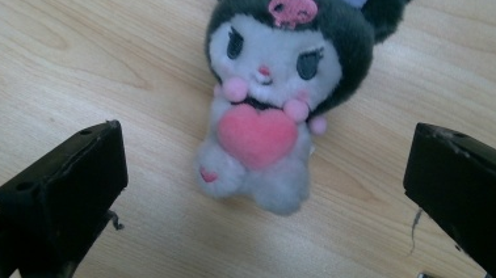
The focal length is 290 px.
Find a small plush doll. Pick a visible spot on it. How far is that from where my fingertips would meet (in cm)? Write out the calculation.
Where the fingertips would meet: at (262, 137), depth ≈ 11.2 cm
Small plush doll: at (302, 17), depth ≈ 10.6 cm
Ahead = object depth - fingertip depth = 10.6 - 11.2 = -0.6 cm
Right of the fingertips ≈ 1.4 cm
Down from the fingertips ≈ -4.5 cm
Distance = sqrt(ahead^2 + right^2 + down^2) = sqrt((-0.6)^2 + 1.4^2 + (-4.5)^2) = 4.8 cm
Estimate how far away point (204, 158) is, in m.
0.120
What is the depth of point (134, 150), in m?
0.157
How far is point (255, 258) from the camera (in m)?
0.164
